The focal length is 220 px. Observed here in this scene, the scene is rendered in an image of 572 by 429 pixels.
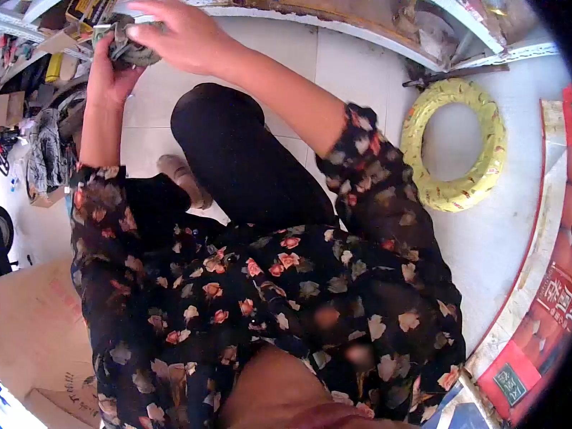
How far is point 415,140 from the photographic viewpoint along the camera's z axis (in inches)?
27.44

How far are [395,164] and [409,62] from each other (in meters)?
0.879

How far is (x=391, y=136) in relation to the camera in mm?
775

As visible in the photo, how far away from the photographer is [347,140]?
0.225 meters

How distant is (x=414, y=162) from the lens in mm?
690

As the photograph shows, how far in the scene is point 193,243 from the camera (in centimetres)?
39.5

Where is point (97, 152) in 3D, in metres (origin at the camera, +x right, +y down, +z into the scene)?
(-0.234, -0.078, 0.193)

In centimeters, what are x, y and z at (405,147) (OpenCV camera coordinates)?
(46.2, -24.5, 72.6)

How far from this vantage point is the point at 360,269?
19.0 centimetres

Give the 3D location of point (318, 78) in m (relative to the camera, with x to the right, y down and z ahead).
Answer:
(0.133, -0.489, 0.686)

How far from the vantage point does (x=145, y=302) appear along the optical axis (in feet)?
0.694

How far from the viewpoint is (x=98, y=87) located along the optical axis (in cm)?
17.1

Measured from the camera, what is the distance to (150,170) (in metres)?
0.757
